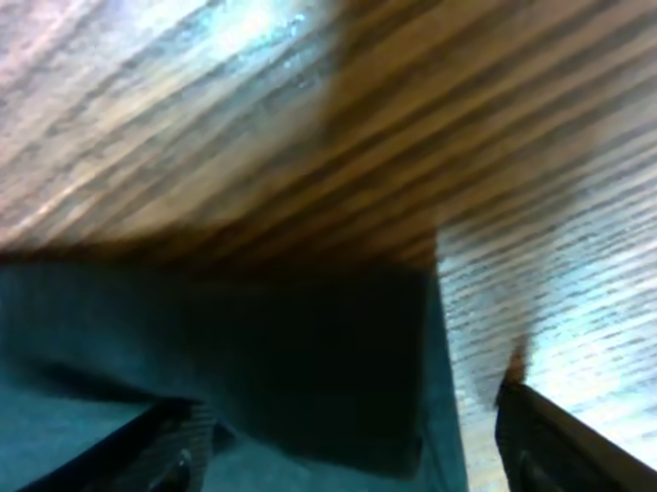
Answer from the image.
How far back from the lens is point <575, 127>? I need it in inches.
About 2.3 in from the camera.

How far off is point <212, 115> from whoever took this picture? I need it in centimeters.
Roughly 6.2 cm.

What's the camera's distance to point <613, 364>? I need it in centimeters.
8.5 cm.

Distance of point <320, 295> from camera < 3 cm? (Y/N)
N

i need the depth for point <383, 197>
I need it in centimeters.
Its depth is about 6.7 cm.

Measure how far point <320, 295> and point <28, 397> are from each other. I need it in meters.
0.067 m

